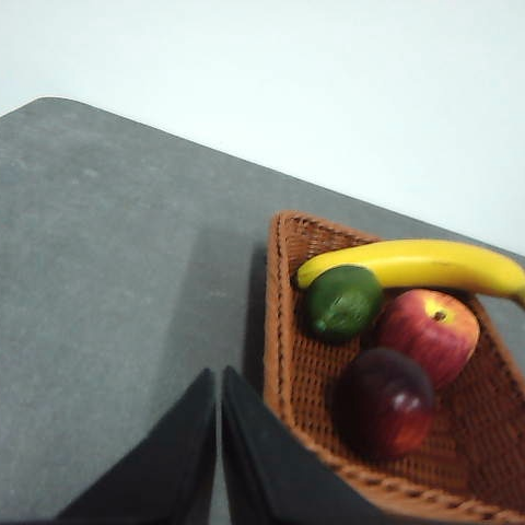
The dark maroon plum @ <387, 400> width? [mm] roughly 69 mm
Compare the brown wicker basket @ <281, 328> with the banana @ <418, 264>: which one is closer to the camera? the brown wicker basket
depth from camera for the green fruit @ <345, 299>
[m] roughly 0.381 m
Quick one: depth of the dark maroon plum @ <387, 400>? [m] roughly 0.295 m
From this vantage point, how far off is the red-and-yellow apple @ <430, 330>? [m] roughly 0.353 m
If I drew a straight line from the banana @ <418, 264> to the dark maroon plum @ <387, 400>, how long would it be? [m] roughly 0.182 m
